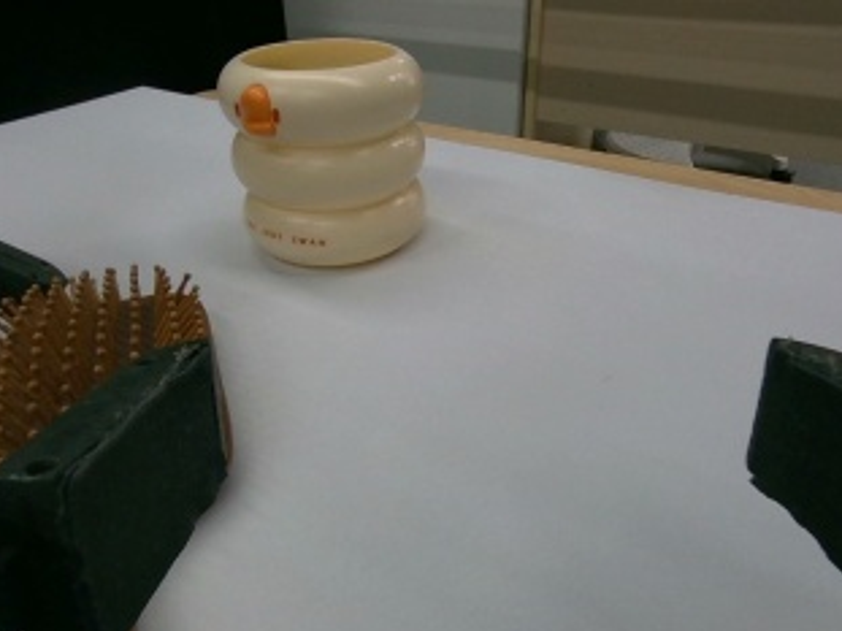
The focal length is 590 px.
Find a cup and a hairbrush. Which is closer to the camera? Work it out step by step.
Cup: at (326, 150), depth ≈ 27.8 cm
Hairbrush: at (63, 356), depth ≈ 21.0 cm
Comparison: 21.0 < 27.8
Answer: hairbrush
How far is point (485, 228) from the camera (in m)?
0.352
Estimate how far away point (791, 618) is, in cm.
15.7
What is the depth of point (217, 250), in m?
0.333
